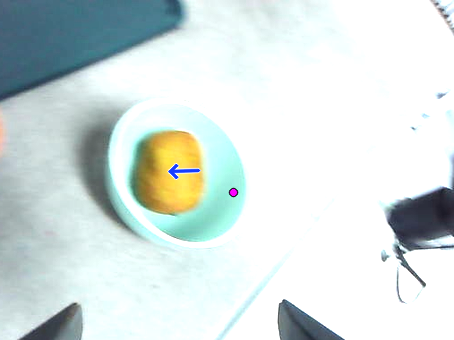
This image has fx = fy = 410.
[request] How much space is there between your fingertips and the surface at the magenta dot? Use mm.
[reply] Estimated at 222 mm.
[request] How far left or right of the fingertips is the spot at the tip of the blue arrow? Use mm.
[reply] Estimate: 9 mm left.
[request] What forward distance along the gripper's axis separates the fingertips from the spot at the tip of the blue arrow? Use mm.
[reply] Looks like 203 mm.
